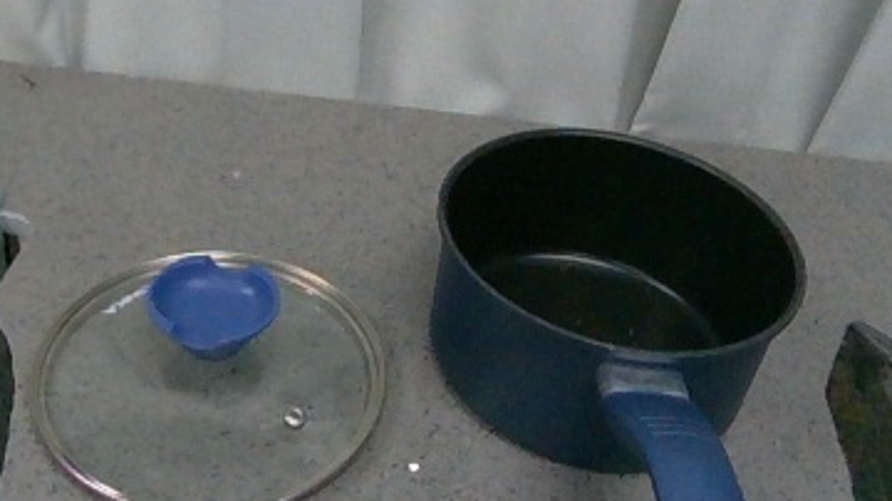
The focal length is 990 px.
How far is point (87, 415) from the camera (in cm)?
45.7
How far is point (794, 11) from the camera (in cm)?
64.1
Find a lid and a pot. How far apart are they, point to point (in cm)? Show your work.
Lid: at (229, 422), depth ~ 46.0 cm
Pot: at (620, 286), depth ~ 55.1 cm
Difference in the image plane ~ 21.6 cm
Depth difference = 55.1 - 46.0 = 9.1 cm
Total distance = sqrt(difference in the image plane**2 + depth difference**2) = sqrt(21.6**2 + 9.1**2) = 23.4 cm
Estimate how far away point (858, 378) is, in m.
0.094
